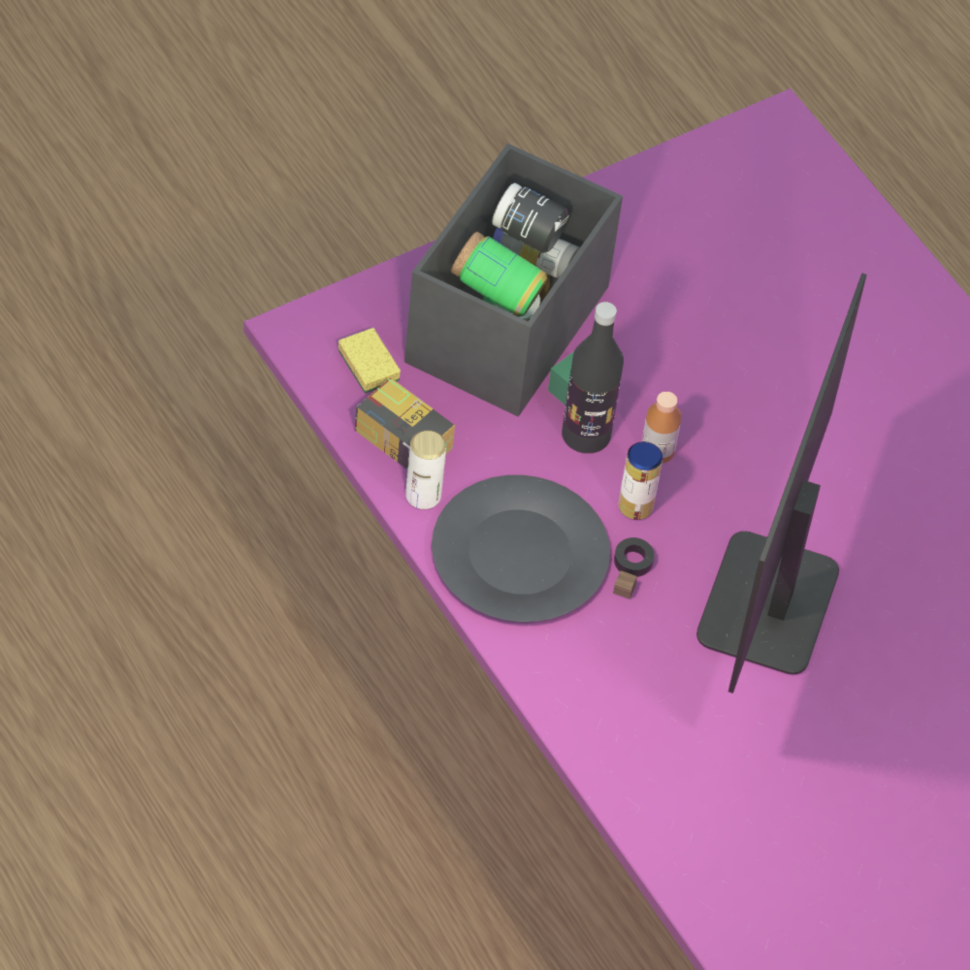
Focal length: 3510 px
> How far is the box at (399, 421) from where the picture was taken? Answer in feet. Round it.
17 feet.
> How far is the sponge at (369, 360) from where the picture was taken? Answer in feet. Round it.
18 feet.
> How far is the spot at (455, 202) from where the picture was taken? Answer in feet. Round it.
22 feet.
